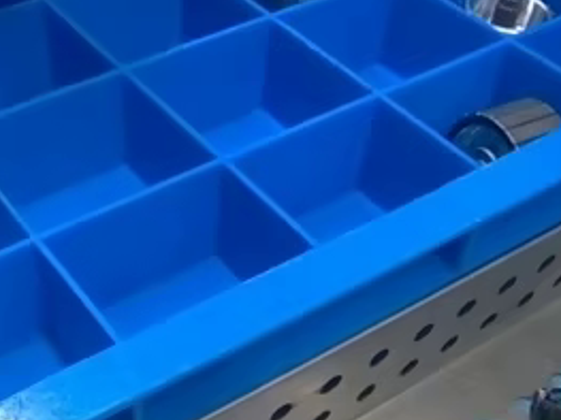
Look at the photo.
closer: the surface at 325,1 or the surface at 453,235: The surface at 453,235.
nearest to cam (the surface at 466,203|the surface at 434,18): The surface at 466,203.
farther item, the surface at 553,369 vs the surface at 325,369: The surface at 553,369.
3D dist the surface at 359,346 to the surface at 434,18: 6 in.
the surface at 359,346 depth estimate: 8 in.
